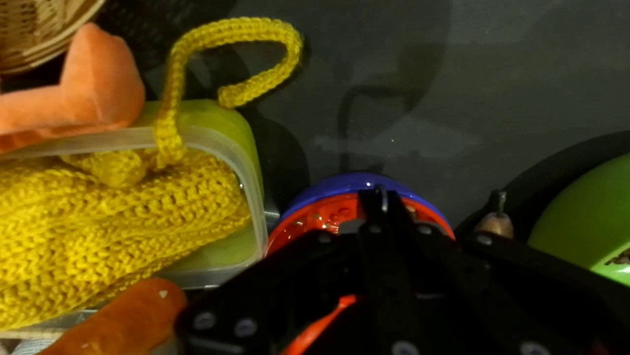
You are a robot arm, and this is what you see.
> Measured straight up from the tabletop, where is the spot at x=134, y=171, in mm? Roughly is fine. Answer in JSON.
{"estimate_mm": 67}
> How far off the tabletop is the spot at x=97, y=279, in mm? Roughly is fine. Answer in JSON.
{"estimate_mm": 84}
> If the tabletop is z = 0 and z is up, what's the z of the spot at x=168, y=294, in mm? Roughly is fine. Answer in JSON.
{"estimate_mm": 93}
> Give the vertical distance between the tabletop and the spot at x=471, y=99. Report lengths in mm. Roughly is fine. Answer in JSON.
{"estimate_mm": 0}
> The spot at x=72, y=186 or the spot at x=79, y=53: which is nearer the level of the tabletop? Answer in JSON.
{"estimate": "spot at x=72, y=186"}
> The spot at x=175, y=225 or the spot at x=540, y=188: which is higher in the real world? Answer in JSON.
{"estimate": "spot at x=175, y=225"}
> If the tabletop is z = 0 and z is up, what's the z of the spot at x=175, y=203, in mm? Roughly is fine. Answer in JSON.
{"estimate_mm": 66}
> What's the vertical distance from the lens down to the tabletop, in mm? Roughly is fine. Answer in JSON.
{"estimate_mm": 221}
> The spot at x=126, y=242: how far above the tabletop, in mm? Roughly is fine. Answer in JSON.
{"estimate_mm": 68}
